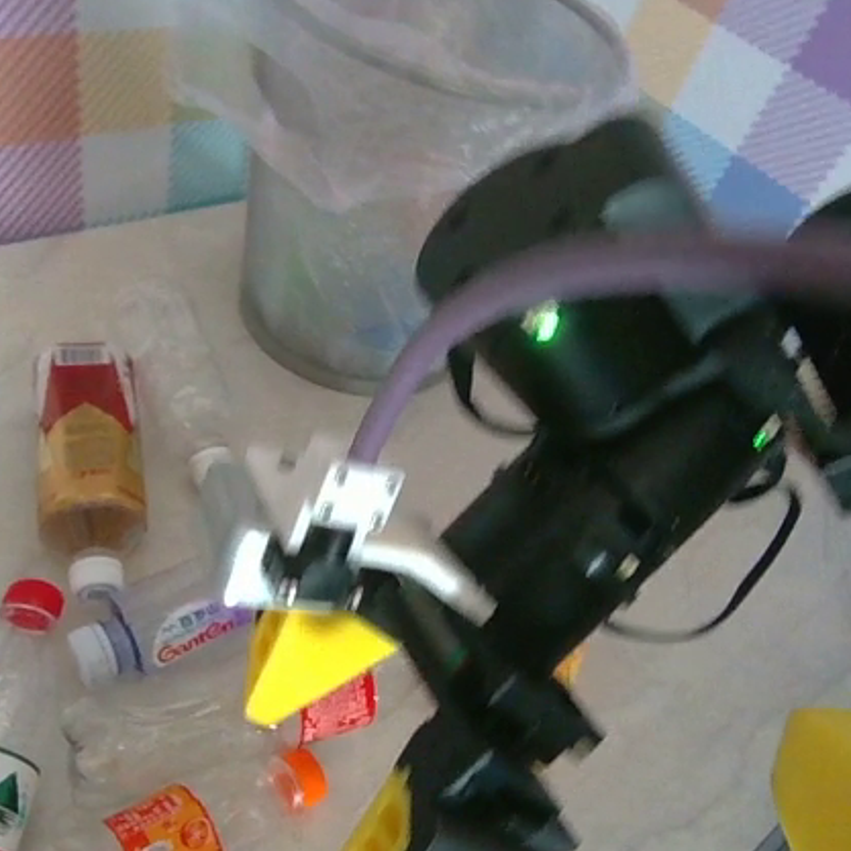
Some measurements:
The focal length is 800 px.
Q: To get to the white cap seen at <94, 574>, what vertical direction in the photo does the orange juice bottle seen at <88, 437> need to move in?
A: Down.
Q: In this wrist camera shot, should the orange juice bottle be moved to the right or to the left to line up with the gripper?
A: Right.
Q: If the gripper wants to line up with the white cap seen at <94, 574>, which way should it move laterally?
A: Left.
Q: Determine whether a 54 cm forward translation of the gripper moves the fingertips beyond the point level with the orange juice bottle.
A: Yes.
